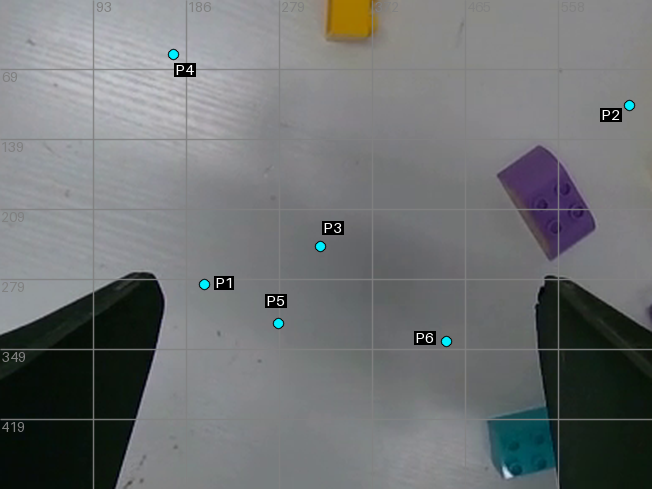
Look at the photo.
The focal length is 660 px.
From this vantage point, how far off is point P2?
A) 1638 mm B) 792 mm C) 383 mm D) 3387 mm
C)
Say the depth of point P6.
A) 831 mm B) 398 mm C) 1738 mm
B)
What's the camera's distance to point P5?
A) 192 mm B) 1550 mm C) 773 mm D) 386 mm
D)
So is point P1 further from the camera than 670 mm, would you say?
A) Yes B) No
B)
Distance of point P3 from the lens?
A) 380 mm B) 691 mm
A)
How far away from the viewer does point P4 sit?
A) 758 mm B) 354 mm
B)
